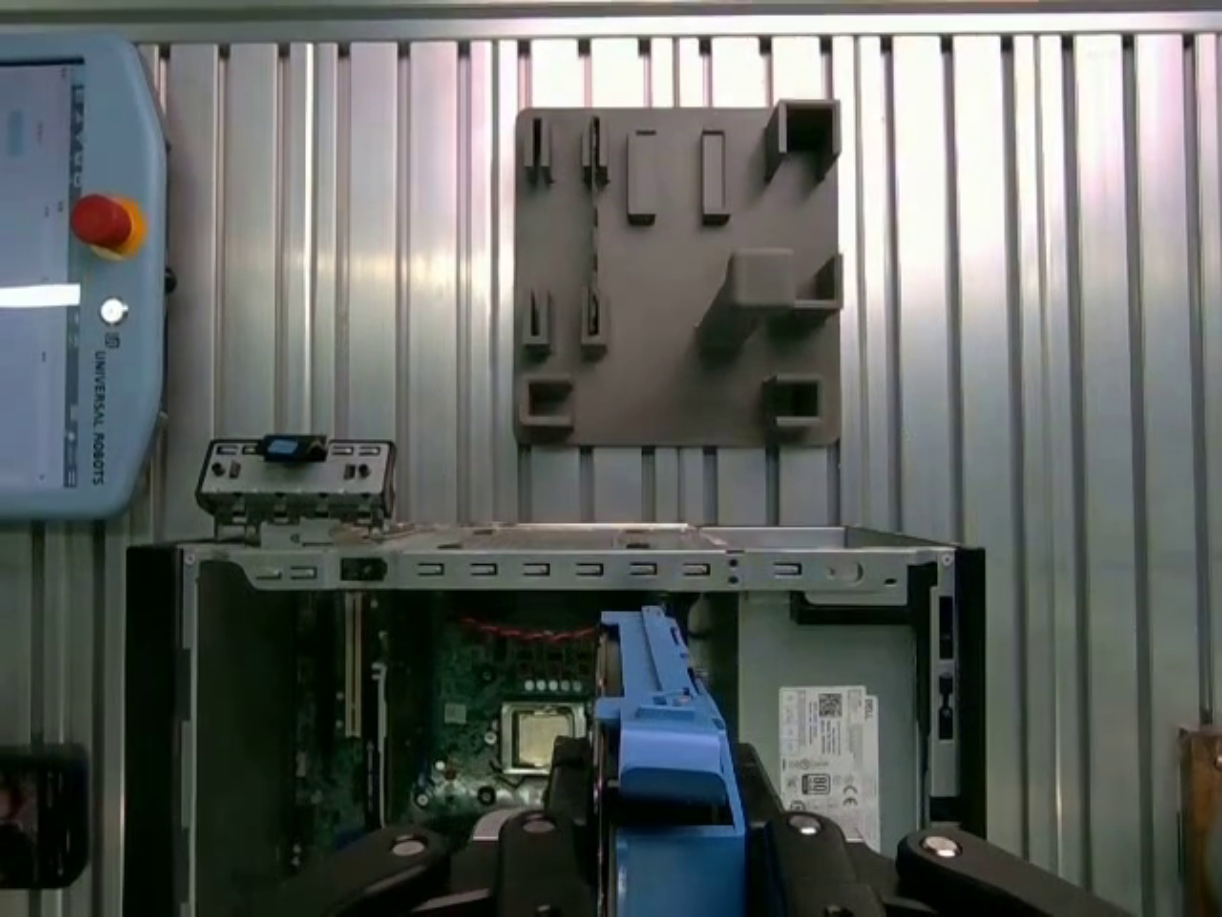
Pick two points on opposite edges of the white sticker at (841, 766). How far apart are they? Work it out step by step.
Actual span ≈ 4.2 cm
Opposite edges: (779, 766), (877, 766)
Span in pixels = 877 - 779 = 98 px
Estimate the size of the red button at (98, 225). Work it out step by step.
Actual span ≈ 2.9 cm
Opposite edges: (83, 241), (119, 205)
Span in pixels = √((119 - 83)² + (241 - 205)²) = 51 px
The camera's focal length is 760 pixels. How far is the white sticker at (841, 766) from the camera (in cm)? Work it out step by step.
Distance from the camera = focal length · actual span / span in pixels = 760 · 4.2 / 98 = 32.6 cm
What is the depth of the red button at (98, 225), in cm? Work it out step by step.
Distance from the camera = focal length · actual span / span in pixels = 760 · 2.9 / 51 = 43.2 cm
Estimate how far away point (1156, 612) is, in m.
0.485
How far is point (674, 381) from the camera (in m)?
0.477
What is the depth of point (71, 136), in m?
0.450
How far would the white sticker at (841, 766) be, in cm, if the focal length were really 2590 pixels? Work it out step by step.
Distance from the camera = focal length · actual span / span in pixels = 2590 · 4.2 / 98 = 111.0 cm
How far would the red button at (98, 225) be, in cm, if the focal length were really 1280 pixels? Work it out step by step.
Distance from the camera = focal length · actual span / span in pixels = 1280 · 2.9 / 51 = 72.8 cm
